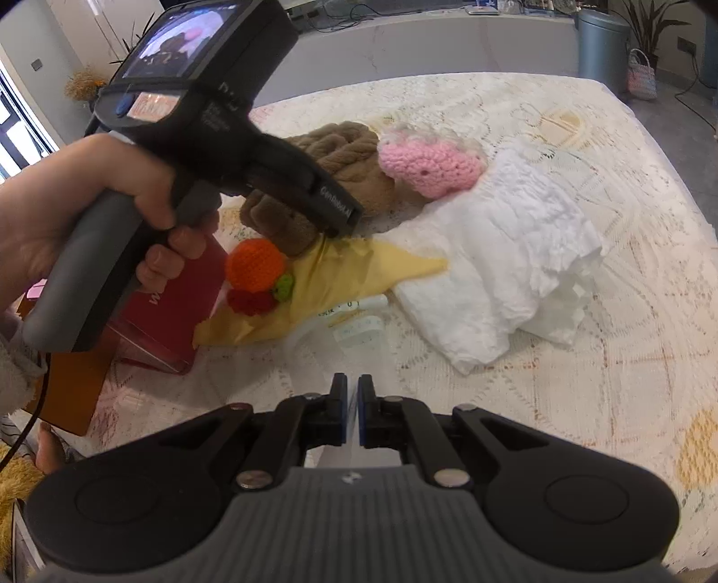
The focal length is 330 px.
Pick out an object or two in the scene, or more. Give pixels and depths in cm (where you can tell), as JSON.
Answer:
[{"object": "orange crocheted fruit", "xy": [256, 265], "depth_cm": 22.1}, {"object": "small clear plastic packet", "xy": [359, 323]}, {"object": "yellow cloth", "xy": [341, 283], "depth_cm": 22.6}, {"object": "grey bin", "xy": [601, 45]}, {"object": "white fluffy cloth", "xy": [507, 269], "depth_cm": 16.5}, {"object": "red box", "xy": [180, 305], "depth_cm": 22.8}]

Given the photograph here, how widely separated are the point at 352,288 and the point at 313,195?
0.075 meters

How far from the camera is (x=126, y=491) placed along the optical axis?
0.049 meters

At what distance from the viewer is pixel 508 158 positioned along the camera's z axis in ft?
0.603

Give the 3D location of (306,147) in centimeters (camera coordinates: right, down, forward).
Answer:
(-3.9, -12.4, 24.6)

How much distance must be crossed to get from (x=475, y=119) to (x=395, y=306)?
25.0 cm

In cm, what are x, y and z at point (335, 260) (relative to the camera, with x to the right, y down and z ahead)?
(-1.4, -3.1, 24.0)

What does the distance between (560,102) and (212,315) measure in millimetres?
453

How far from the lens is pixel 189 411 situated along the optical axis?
0.214 meters

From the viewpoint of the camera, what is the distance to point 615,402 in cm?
14.2

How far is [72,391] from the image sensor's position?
0.212 m

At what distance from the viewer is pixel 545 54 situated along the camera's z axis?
1.020m

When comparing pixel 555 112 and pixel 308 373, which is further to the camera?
pixel 555 112

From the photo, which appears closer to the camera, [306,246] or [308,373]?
[308,373]

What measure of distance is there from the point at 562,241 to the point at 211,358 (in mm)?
240

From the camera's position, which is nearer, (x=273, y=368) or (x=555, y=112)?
(x=273, y=368)

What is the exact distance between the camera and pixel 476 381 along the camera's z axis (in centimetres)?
17.3

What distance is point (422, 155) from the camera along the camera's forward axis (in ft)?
0.663
